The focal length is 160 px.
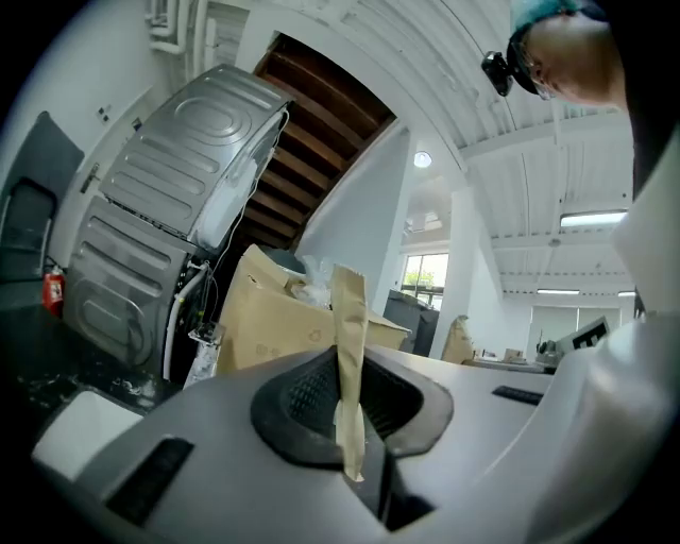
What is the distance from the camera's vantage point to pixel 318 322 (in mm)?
355

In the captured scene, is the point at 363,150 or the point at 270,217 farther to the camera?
the point at 270,217

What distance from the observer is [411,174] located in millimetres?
1015

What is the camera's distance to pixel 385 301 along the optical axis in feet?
2.714

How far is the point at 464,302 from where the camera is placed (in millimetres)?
1104

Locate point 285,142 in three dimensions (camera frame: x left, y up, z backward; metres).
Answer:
(0.549, 1.236, -1.277)

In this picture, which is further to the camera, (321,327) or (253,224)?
(253,224)

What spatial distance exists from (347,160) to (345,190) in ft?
1.061

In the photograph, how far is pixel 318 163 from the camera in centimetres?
147.7

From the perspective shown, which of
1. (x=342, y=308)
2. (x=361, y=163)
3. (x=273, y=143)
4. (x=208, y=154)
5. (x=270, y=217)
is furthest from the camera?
(x=270, y=217)

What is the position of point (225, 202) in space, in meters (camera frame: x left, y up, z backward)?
(0.444, 0.258, -0.511)

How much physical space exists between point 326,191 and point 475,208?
1590mm

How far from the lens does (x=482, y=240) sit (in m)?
2.009

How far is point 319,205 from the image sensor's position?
1.776m

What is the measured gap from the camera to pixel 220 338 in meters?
0.230

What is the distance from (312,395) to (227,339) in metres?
0.327

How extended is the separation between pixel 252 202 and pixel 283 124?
4.063 feet

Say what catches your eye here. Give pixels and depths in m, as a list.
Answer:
- paper-sleeved toothbrush (346,318): 0.090 m
